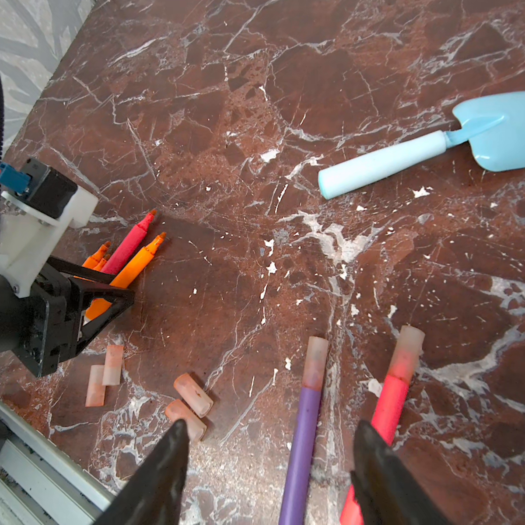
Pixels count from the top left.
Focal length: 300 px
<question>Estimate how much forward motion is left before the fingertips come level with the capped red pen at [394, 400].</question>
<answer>About 76mm.</answer>
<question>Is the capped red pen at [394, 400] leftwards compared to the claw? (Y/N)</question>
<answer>N</answer>
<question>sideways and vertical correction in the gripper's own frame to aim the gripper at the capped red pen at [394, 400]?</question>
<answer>Right: 87mm / down: 77mm.</answer>
